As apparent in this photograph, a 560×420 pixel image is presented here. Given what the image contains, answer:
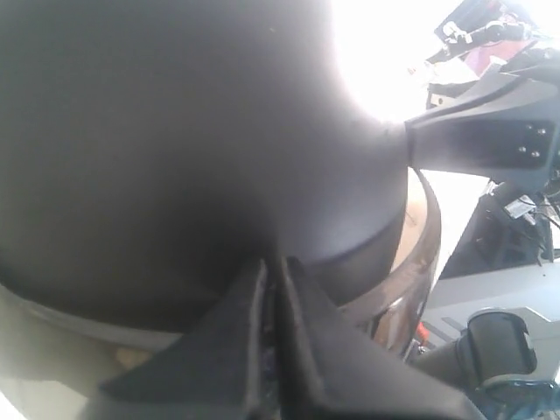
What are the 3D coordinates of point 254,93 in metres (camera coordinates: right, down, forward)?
(-0.006, -0.026, 0.115)

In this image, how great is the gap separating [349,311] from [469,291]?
118.0cm

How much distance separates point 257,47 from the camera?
0.114 m

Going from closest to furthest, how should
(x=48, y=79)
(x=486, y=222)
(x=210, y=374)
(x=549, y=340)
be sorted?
(x=210, y=374) → (x=48, y=79) → (x=549, y=340) → (x=486, y=222)

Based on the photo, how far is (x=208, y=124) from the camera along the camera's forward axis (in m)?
0.112

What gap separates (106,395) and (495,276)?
4.287ft

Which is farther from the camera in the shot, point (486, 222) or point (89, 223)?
point (486, 222)

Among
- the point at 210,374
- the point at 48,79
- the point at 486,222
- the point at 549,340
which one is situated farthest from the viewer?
the point at 486,222

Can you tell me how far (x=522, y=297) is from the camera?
1.121 meters

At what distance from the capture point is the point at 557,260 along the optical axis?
1177 millimetres

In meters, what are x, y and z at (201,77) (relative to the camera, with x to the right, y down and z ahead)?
(-0.019, -0.029, 0.110)

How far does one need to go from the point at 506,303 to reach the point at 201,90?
1.222 metres

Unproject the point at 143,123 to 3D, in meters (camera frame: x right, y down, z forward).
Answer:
(-0.034, -0.017, 0.107)

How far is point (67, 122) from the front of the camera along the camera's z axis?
103 mm

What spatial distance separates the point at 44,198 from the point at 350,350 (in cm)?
8.2

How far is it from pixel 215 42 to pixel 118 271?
6.5 centimetres

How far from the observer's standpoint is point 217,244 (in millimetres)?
120

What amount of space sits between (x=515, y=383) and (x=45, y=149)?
0.532 meters

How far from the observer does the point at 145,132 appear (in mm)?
108

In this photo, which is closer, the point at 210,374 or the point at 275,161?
the point at 210,374

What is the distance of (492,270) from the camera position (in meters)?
1.196

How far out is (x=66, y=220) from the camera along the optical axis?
10.9 cm
